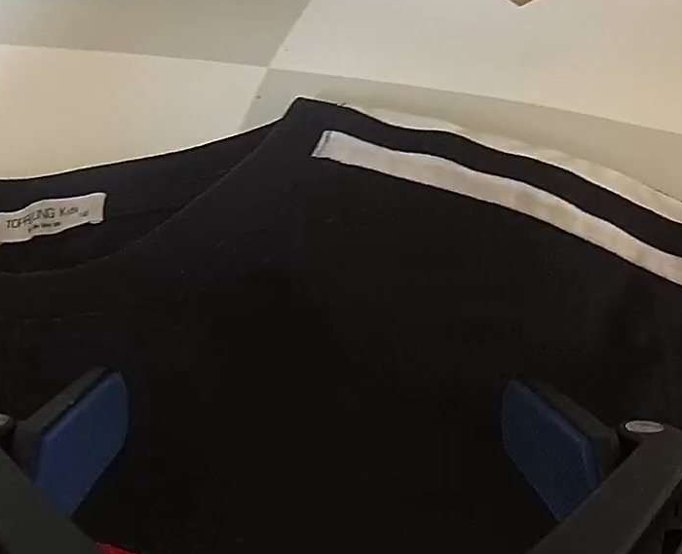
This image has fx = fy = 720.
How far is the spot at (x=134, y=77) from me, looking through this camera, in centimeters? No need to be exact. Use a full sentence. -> The spot at (x=134, y=77) sits 25 centimeters from the camera.
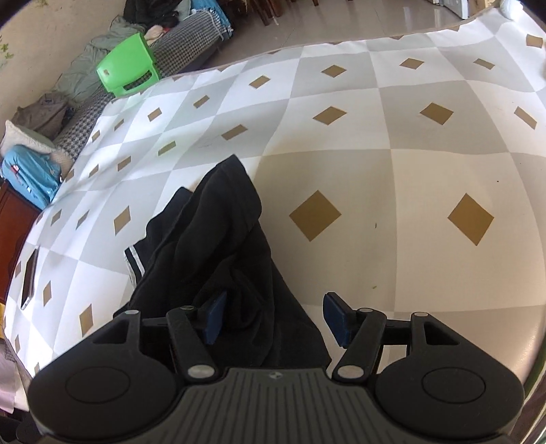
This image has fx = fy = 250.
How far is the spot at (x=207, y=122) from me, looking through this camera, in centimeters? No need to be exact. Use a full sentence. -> The spot at (x=207, y=122) sits 49 centimeters from the camera.
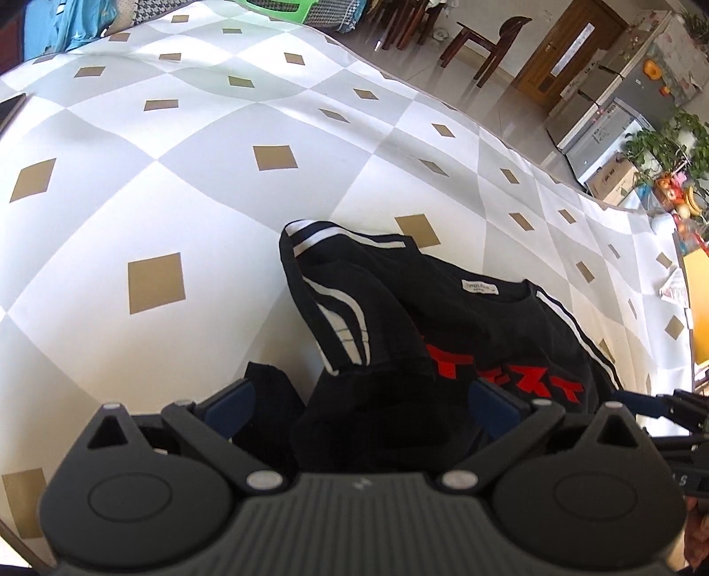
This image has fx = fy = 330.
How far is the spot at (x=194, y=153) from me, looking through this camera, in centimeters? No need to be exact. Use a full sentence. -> The spot at (x=194, y=153) sits 26 centimeters from the camera.
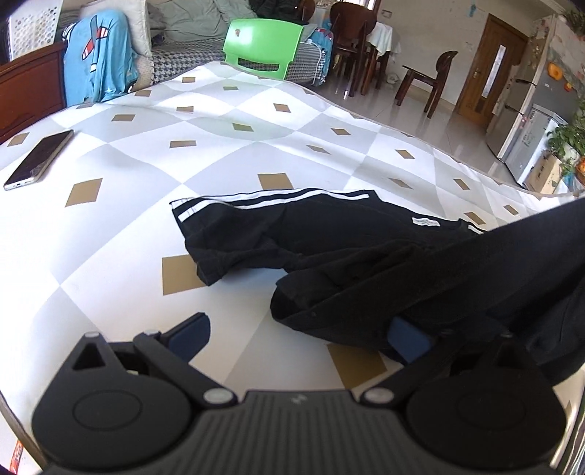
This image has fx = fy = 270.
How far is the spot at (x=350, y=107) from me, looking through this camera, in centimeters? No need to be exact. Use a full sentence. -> The spot at (x=350, y=107) sits 176 centimeters from the camera.
